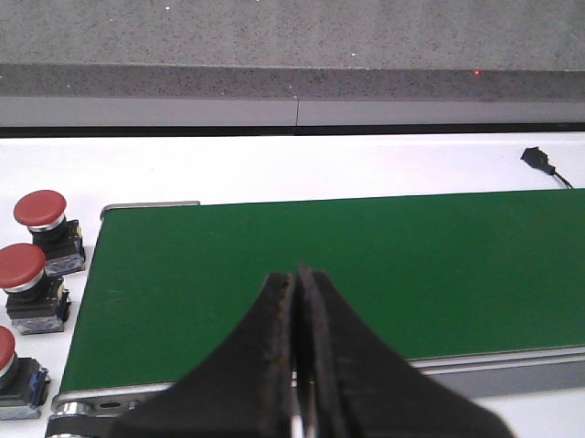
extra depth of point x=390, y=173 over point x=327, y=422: 45.9 cm
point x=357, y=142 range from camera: 56.6 cm
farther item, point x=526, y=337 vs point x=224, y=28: point x=224, y=28
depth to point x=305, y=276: 11.5 cm
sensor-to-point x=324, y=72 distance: 50.6 cm
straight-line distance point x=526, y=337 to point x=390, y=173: 25.7 cm
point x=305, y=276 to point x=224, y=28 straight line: 50.6 cm
